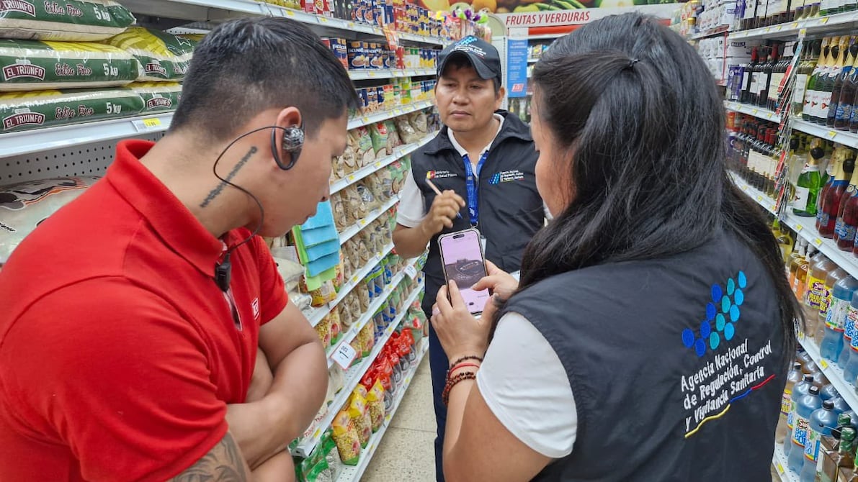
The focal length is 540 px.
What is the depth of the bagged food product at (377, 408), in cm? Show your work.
Edges: (375, 380), (379, 428)
Real size: about 29.0 cm
Size in the image = sqrt((379 - 375)^2 + (428 - 380)^2) = 48 px
Distance from the camera = focal length * real size / size in the image = 540 * 29.0 / 48 = 326.2 cm
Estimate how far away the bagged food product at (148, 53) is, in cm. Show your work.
Edges: (106, 42), (190, 61)
Real size: about 26.3 cm
Size in the image = sqrt((190 - 106)^2 + (61 - 42)^2) = 86 px
Distance from the camera = focal length * real size / size in the image = 540 * 26.3 / 86 = 165.1 cm
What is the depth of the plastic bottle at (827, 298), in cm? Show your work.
Edges: (843, 270), (813, 336)
Real size: about 35.1 cm
Size in the image = sqrt((843 - 813)^2 + (336 - 270)^2) = 72 px
Distance from the camera = focal length * real size / size in the image = 540 * 35.1 / 72 = 263.2 cm
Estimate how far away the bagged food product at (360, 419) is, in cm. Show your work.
Edges: (356, 385), (364, 446)
Real size: about 34.2 cm
Size in the image = sqrt((364 - 356)^2 + (446 - 385)^2) = 62 px
Distance from the camera = focal length * real size / size in the image = 540 * 34.2 / 62 = 297.9 cm
